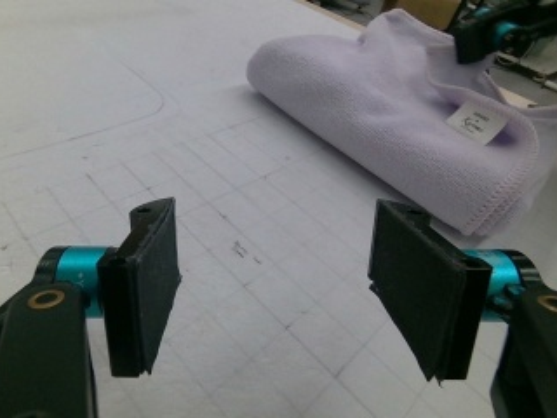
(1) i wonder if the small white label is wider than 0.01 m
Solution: Yes
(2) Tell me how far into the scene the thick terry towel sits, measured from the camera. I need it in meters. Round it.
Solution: Depth: 0.24 m.
